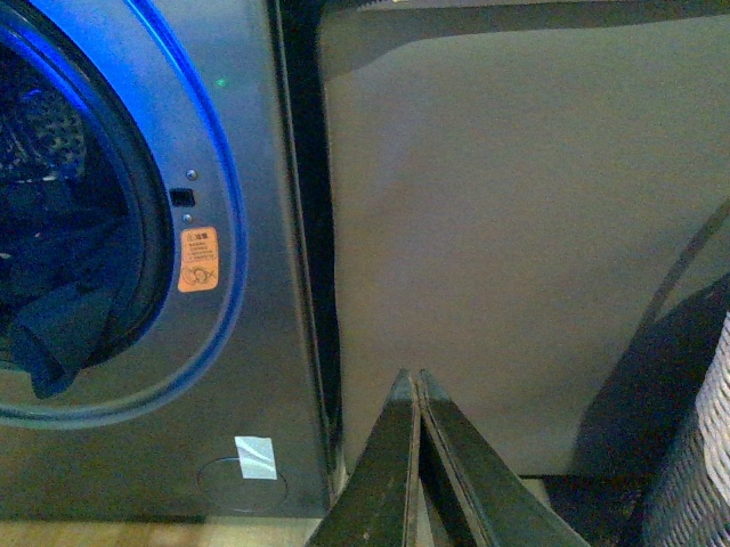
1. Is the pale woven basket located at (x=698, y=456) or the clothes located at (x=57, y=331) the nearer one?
pale woven basket
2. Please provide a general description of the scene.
A metallic front-loading machine with a blue-lit circular opening stands on the left, with dark fabric visible inside and an orange label beside the opening. A plain grey panel occupies the centre and right, and a pale textured object is partly visible at the right edge. Dark, pointed gripper parts extend into view from the bottom.
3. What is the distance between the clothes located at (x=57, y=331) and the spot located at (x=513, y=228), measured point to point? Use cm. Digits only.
42.2
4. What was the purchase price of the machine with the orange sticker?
Cannot be determined from the photo.
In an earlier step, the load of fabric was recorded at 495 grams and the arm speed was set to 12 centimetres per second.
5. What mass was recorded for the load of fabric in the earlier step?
The load of fabric was recorded at 495 grams.
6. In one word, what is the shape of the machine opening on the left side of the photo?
Round
